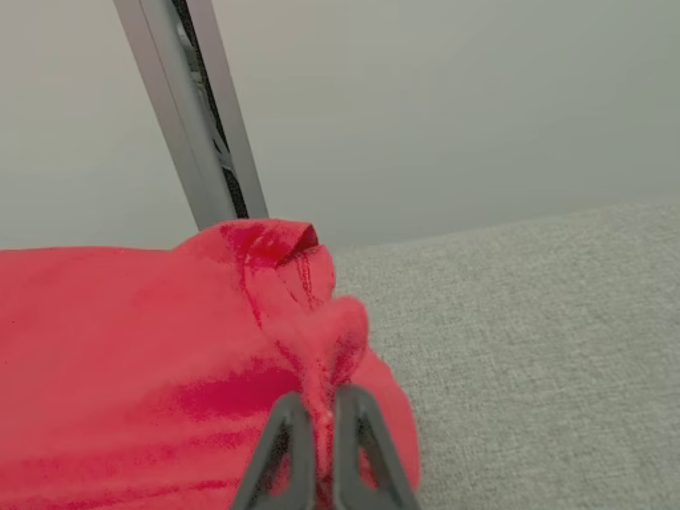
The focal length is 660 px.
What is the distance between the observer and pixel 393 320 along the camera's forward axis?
247 millimetres

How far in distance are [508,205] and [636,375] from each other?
0.414 meters

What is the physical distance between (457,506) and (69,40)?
0.473 m

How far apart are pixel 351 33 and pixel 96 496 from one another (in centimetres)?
45.5

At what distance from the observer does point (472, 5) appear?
0.517 m

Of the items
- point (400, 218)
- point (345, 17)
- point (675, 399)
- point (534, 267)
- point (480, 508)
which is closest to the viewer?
point (480, 508)

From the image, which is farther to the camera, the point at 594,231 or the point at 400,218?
the point at 400,218

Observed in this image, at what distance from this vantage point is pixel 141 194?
22.61 inches

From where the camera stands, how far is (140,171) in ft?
1.852

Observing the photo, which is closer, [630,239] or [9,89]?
[630,239]

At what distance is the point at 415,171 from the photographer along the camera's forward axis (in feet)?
1.920

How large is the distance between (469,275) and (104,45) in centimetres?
37.2

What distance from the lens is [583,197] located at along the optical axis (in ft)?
1.962

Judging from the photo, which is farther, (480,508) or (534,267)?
(534,267)

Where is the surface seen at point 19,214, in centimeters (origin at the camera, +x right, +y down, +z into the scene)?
(-28.1, -3.5, 57.2)

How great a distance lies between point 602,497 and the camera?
0.163m

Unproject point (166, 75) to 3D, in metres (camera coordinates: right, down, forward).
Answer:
(-0.136, -0.139, 0.532)

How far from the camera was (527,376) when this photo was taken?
0.676ft

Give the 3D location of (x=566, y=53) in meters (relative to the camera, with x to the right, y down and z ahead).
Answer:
(0.173, -0.153, 0.536)

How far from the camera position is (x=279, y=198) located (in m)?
0.598

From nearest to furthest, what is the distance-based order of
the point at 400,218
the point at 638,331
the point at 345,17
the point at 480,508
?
1. the point at 480,508
2. the point at 638,331
3. the point at 345,17
4. the point at 400,218

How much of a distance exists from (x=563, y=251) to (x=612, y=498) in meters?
0.135

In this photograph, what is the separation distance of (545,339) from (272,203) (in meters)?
0.403
